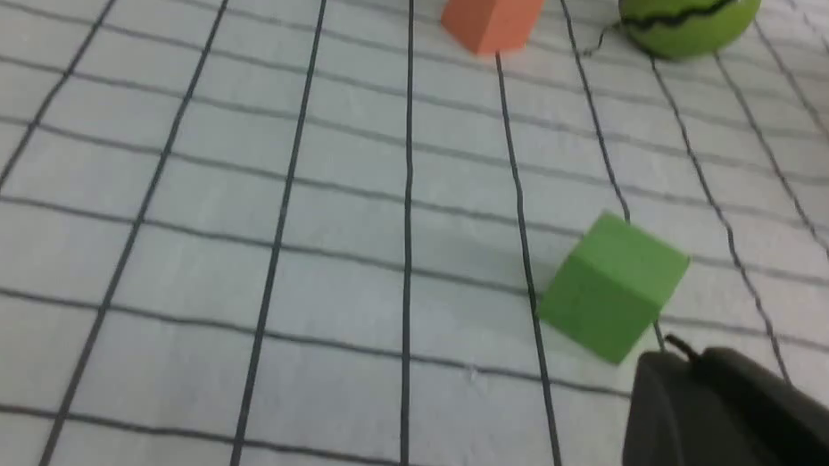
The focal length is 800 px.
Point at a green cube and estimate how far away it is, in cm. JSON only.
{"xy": [621, 272], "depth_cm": 26.4}
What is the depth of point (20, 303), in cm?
23.9
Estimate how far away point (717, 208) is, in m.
0.367
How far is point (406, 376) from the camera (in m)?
0.253
